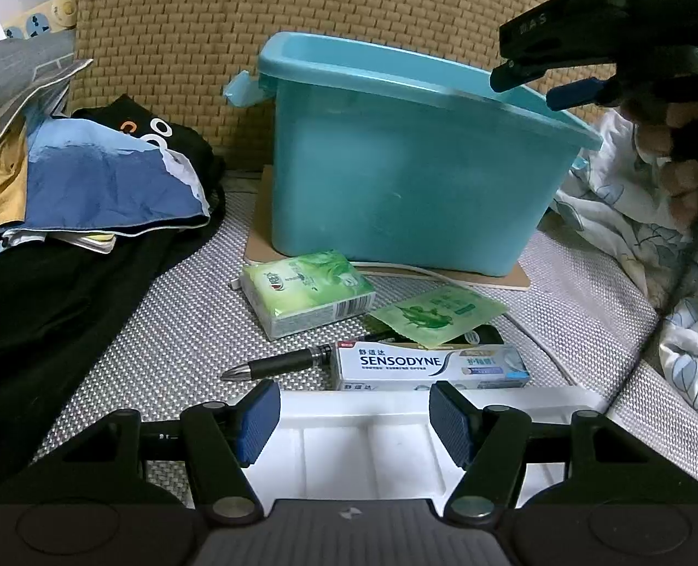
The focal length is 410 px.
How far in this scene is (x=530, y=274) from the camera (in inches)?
14.73

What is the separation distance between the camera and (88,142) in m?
0.267

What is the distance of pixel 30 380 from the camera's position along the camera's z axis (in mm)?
157

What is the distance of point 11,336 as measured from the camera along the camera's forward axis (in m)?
0.170

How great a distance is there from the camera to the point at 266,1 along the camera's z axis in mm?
357

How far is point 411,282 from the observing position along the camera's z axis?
322mm

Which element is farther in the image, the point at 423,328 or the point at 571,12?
the point at 423,328

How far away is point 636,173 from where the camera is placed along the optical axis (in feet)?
1.206

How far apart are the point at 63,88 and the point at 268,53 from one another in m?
0.304

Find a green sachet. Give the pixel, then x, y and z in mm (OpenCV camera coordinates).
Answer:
[436,314], at (60, 21, 274)

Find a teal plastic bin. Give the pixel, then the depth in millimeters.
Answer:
(403, 164), 266 millimeters

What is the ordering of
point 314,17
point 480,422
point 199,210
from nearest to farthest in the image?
point 480,422
point 199,210
point 314,17

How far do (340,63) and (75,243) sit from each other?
281 millimetres

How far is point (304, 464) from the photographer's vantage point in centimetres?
17.6

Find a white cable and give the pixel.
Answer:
[414, 269]

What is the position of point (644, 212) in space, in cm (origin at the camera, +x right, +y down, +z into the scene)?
(31.2, -7.6, 34.8)

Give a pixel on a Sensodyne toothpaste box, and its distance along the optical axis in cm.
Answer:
[430, 364], 22.7 cm

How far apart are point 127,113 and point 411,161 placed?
275 millimetres

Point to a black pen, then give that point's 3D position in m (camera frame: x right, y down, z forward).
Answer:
[277,364], at (-0.040, 0.046, 0.226)

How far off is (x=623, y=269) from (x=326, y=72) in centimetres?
37.0

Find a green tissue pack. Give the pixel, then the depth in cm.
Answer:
(306,292), 25.5 cm

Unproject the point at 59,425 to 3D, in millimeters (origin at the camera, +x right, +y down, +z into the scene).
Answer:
(-155, 75, 168)

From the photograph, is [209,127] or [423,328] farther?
[209,127]
